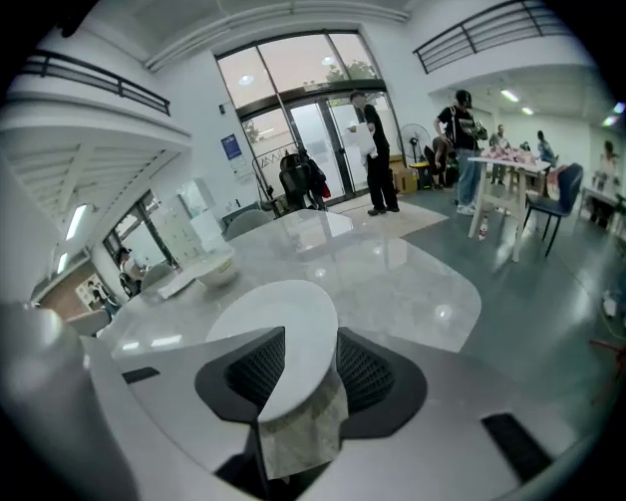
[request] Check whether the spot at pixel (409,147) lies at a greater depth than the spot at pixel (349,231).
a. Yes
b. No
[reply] a
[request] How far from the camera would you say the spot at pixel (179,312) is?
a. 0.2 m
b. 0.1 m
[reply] a
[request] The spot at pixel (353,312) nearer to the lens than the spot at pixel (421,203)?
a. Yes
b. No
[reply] a
